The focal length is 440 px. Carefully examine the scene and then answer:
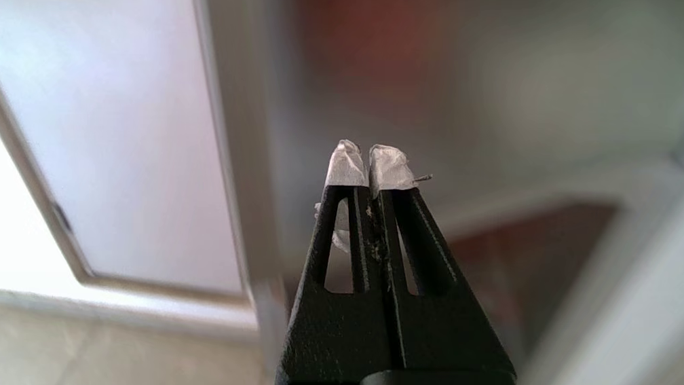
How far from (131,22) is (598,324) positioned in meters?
1.037

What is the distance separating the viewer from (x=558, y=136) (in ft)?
2.012

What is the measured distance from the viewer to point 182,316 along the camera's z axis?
1.392 metres

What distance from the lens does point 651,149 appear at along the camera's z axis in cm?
60.5

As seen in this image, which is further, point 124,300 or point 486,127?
point 124,300

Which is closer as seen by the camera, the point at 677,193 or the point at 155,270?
the point at 677,193

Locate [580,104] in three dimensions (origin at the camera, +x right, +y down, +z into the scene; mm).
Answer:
(321, -120, 592)

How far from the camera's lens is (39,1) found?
0.777 metres

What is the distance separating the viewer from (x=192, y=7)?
74.8cm

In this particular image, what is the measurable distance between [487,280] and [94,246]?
110.6cm

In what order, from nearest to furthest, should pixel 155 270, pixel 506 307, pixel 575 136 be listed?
pixel 575 136
pixel 506 307
pixel 155 270

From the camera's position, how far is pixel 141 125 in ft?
3.094

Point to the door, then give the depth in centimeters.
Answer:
(504,85), 58.5 centimeters

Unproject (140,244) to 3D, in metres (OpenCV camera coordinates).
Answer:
(-0.582, 0.149, 1.234)

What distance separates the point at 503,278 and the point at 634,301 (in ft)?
0.678

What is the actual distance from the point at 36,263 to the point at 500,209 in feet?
4.510

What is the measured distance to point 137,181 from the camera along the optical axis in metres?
1.063

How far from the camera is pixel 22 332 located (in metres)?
1.419
